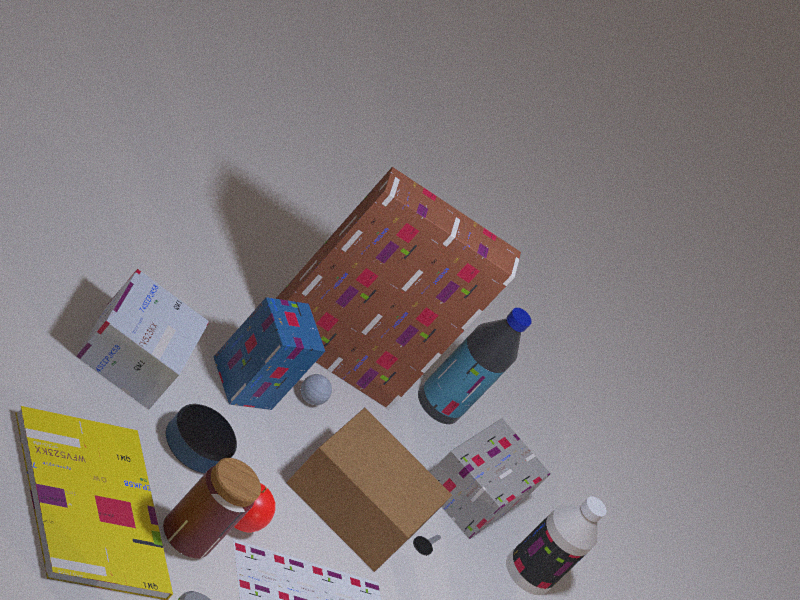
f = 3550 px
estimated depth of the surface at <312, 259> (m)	4.50
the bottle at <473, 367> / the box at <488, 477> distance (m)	0.15
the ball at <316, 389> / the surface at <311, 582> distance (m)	0.29
